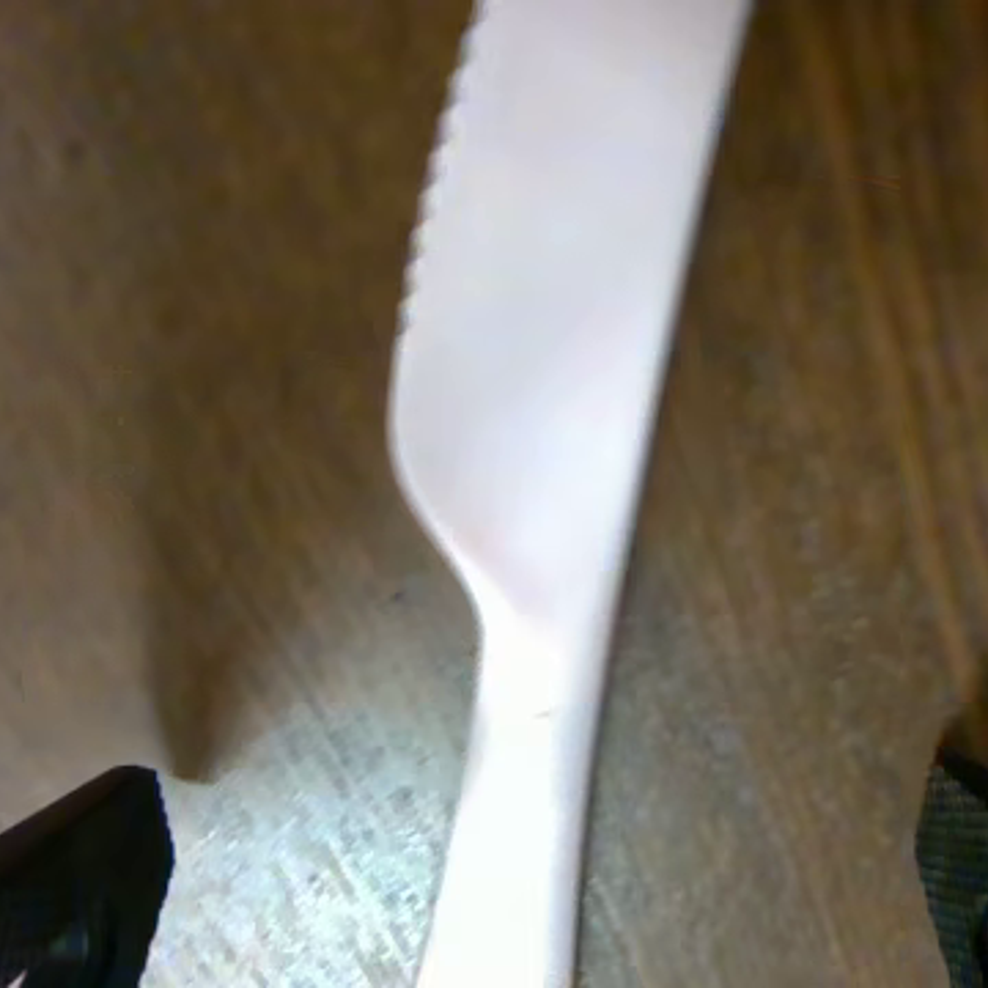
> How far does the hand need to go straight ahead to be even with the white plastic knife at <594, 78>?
7 mm
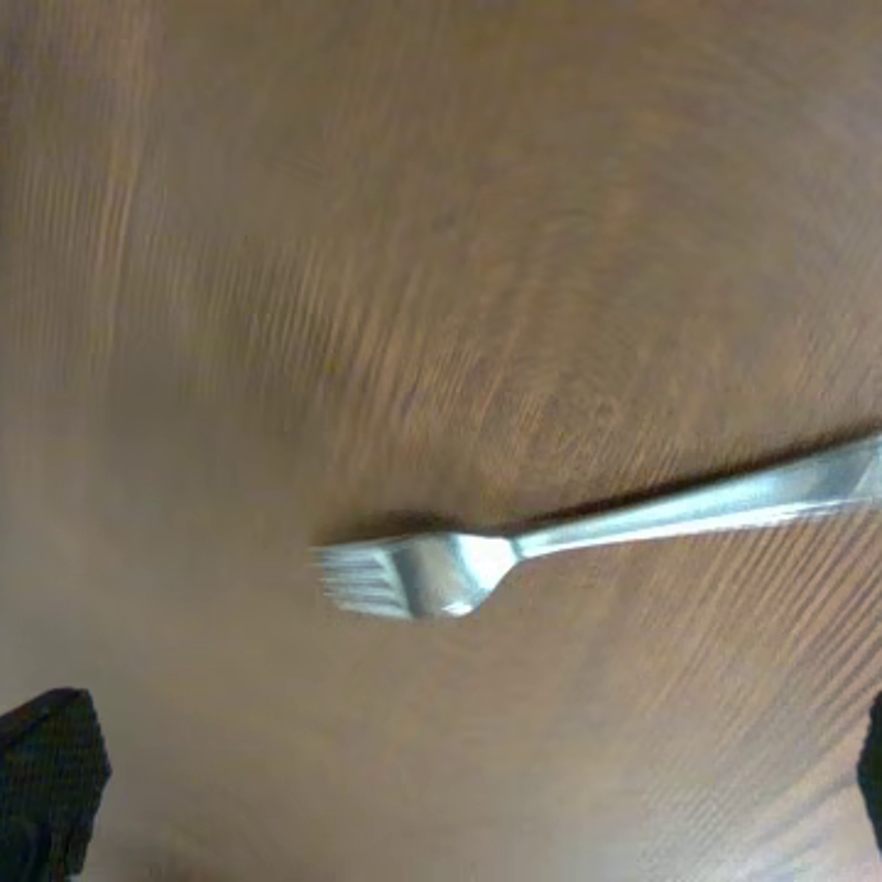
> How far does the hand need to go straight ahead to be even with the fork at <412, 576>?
142 mm
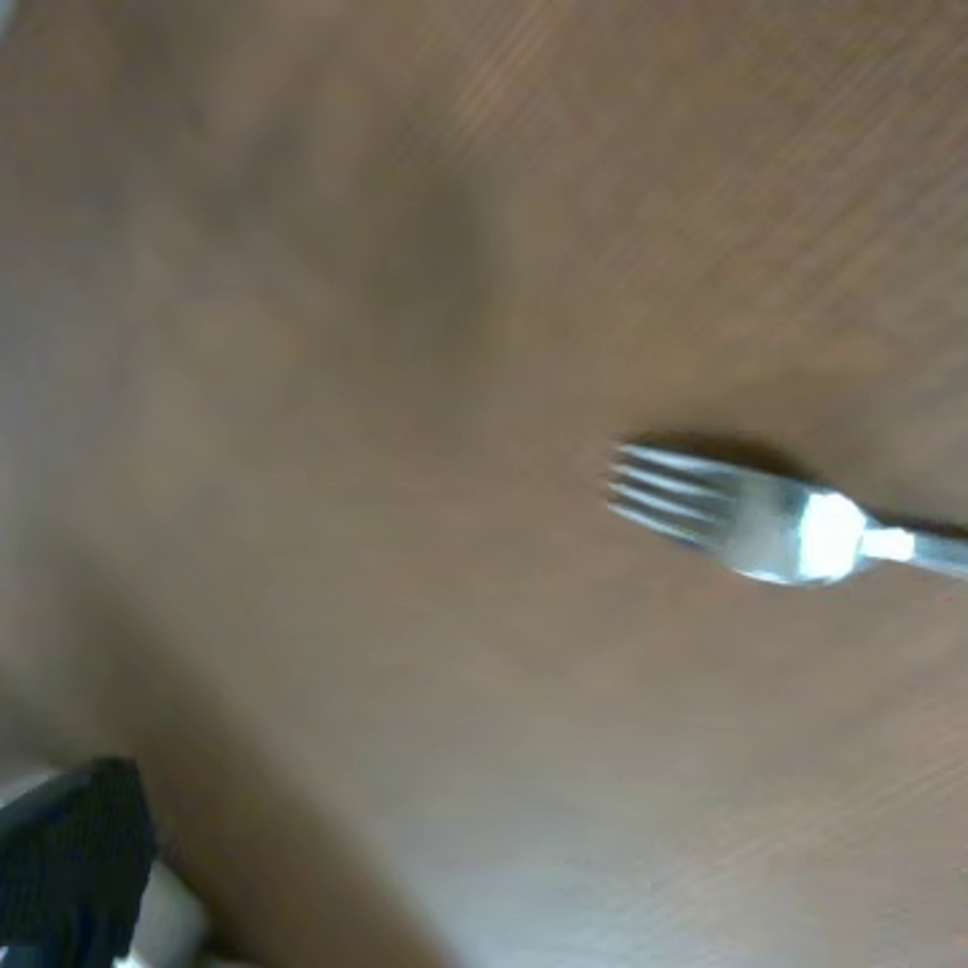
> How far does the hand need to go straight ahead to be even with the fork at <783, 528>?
128 mm
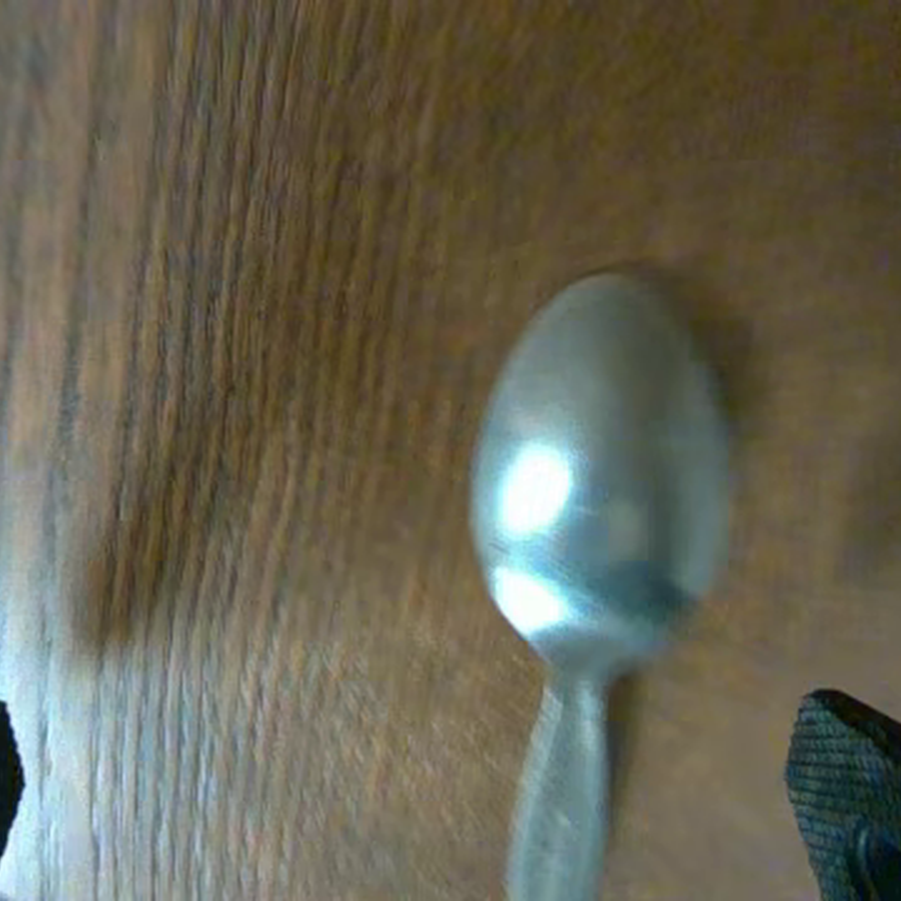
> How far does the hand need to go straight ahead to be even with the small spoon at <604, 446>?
20 mm
